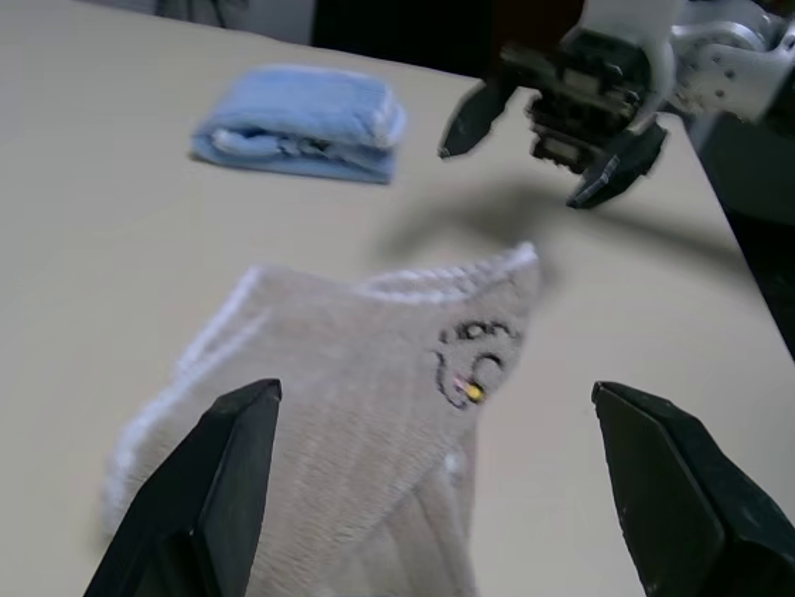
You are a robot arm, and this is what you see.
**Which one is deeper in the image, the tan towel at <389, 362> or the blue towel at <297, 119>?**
The blue towel

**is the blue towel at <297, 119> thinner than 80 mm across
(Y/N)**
N

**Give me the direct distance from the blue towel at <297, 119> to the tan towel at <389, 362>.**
~267 mm

